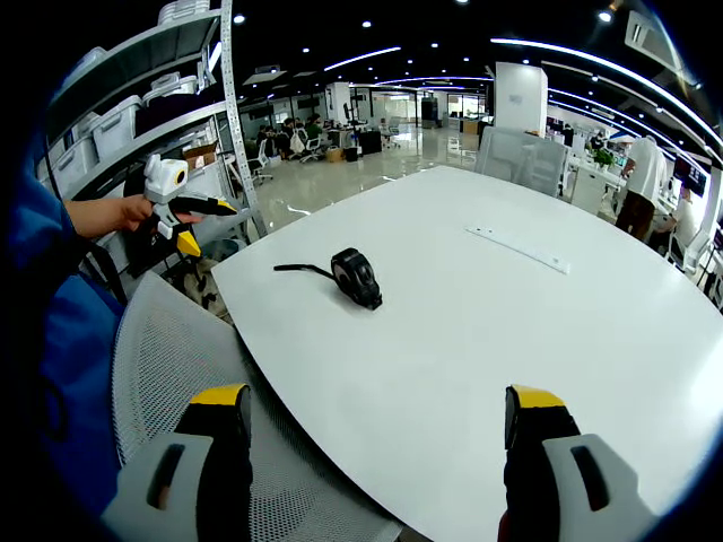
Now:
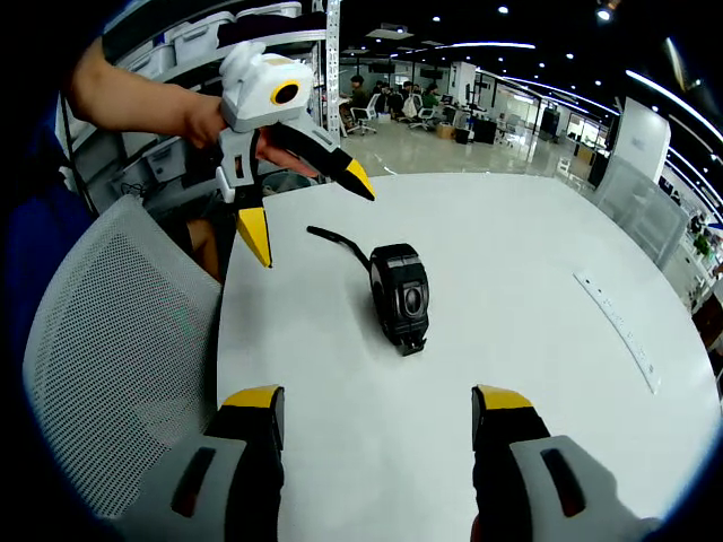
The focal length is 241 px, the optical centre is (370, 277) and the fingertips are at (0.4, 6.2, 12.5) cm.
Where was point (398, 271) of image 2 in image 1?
[351, 261]
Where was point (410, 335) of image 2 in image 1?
[372, 295]
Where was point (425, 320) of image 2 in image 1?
[375, 284]
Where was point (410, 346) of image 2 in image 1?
[374, 302]
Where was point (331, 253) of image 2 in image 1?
[300, 276]
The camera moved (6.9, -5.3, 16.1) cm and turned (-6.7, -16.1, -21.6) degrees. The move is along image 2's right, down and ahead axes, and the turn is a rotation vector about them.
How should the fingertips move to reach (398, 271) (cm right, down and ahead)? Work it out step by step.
Same point in image 1: (351, 261)
Lens distortion: small
Without the rotation = (351, 261) rotated by (6.7, 16.1, 21.6) degrees = (431, 239)
Shift in x = 431 - 398 = 33 px
Pixels from centre = 431 - 370 = 61 px
Depth = (focal length × move right - pixels from centre × move ahead) / shift = (241 × 6.9 - 61 × 16.1) / 33 = (1662.9 - 982.1) / 33 = 680.8 / 33 = 20.6 cm
Right of the camera = (x - centre x) × depth / focal length = (398 - 370) × 20.6 / 241 = 2.4 cm
Down from the camera = (y - centre y) × depth / focal length = (271 - 277) × 20.6 / 241 = -0.5 cm
From the fingertips = (right, down, depth) - fingertips = (2.4, -0.5, 20.6) - (0.4, 6.2, 12.5) = (2.0, -6.7, 8.1) cm
Would closing now pinch that exact spot? no
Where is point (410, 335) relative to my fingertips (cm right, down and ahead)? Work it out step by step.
Same point in image 1: (372, 295)
Lens distortion: small
Without the rotation = (372, 295) rotated by (6.7, 16.1, 21.6) degrees = (438, 280)
Shift in y = 280 - 335 = -55 px
Pixels from centre = 280 - 277 = 3 px
Depth = (focal length × move down - pixels from centre × move ahead) / shift = (241 × (-5.3) - 3 × 16.1) / (-55) = (-1277.3 - 48.3) / (-55) = -1325.6 / (-55) = 24.1 cm
Right of the camera ≈ 4.1 cm
Down from the camera ≈ 6.1 cm
From the fingertips = (right, down, depth) - fingertips = (4.1, 6.1, 24.1) - (0.4, 6.2, 12.5) = (3.7, -0.1, 11.6) cm
Would closing now pinch that exact spot? no
